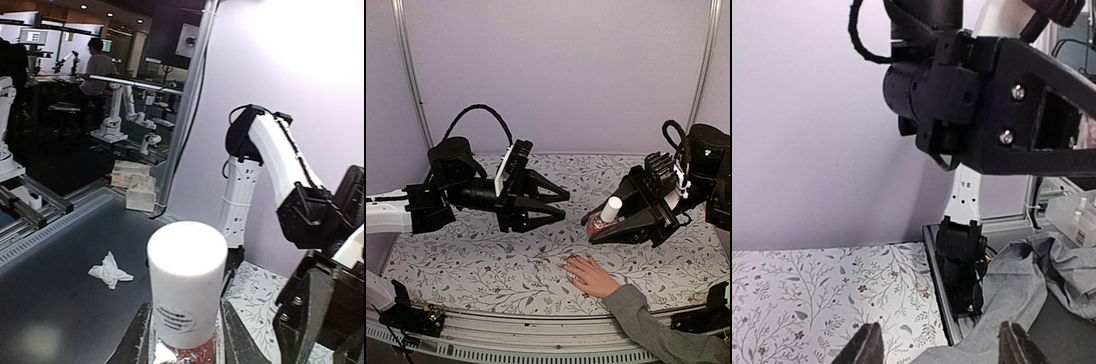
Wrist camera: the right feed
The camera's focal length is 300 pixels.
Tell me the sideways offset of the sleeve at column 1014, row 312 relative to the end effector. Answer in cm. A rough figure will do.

12 cm to the right

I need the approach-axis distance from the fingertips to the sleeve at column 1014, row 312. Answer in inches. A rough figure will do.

11 in

